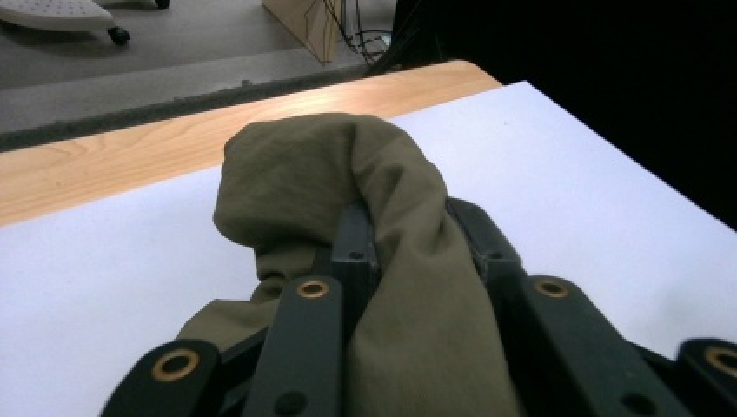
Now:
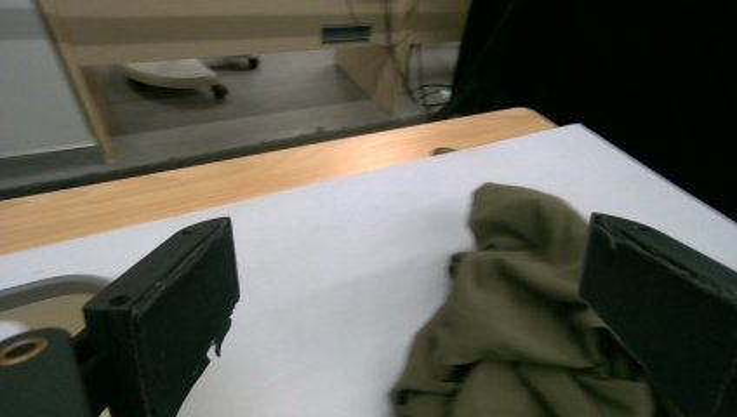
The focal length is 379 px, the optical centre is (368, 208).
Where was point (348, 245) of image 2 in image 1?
[210, 276]
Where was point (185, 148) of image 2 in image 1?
[77, 108]
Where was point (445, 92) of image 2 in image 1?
[386, 39]
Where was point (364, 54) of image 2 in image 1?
out of view
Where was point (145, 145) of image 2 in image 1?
[21, 104]
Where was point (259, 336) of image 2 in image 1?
out of view
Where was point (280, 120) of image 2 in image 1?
[198, 72]
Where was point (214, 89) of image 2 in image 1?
[111, 33]
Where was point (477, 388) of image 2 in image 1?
out of view
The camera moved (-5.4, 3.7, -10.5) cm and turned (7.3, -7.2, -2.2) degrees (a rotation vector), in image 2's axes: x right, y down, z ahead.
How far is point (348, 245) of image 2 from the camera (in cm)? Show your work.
In image 1: (210, 276)
Lens distortion: small
Corrected for the turn = (210, 276) rotated by (-7.3, 7.2, 2.2) degrees = (256, 318)
Disparity in x = 256 - 348 = -92 px
Pixels from centre = 256 - 368 = -112 px
Depth = (focal length * move right - pixels from centre * move ahead) / disparity = (379 * (-5.4) - (-112) * (-10.5)) / (-92) = (-2046.6 - 1176) / (-92) = -3222.6 / (-92) = 35.0 cm
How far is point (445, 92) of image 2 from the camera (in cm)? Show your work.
In image 1: (386, 39)
Lens distortion: small
Corrected for the turn = (386, 39) rotated by (-7.3, 7.2, 2.2) degrees = (438, 94)
Disparity in x = 438 - 445 = -7 px, too small to triangulate
Estimated depth ~ 200.0 cm
